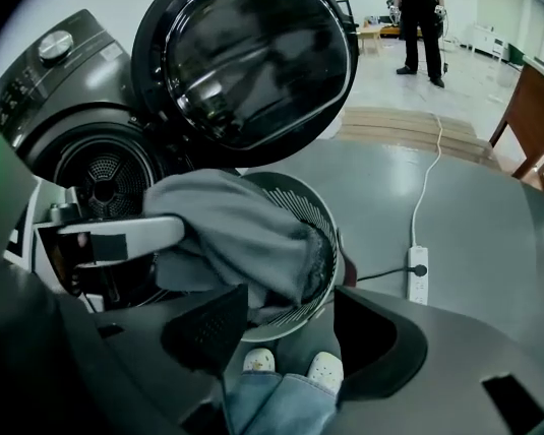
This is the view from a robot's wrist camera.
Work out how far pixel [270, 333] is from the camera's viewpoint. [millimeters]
211 mm
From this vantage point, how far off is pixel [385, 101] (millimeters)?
946 mm
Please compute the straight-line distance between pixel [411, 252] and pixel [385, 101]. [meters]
1.453 m
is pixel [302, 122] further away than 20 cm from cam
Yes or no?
Yes
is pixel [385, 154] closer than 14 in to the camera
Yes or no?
No
